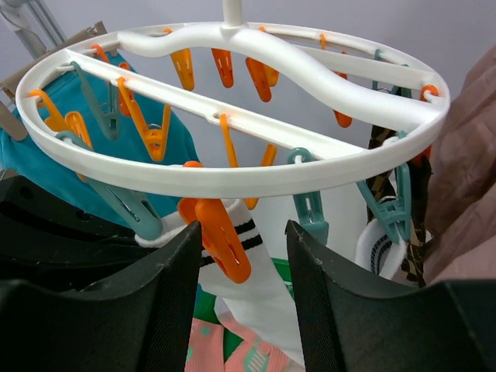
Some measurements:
Pulled directly away from the camera, would the orange plastic clip at (181,58) lead the way ahead of the teal clip at (132,204)?
yes
Of the two sideways gaps around the teal garment at (23,156), is the gap to the left border the smaller one?
yes
Would a rule saying the gripper must be to the left of the teal clip at (132,204), in the camera's view, be satisfied?
no
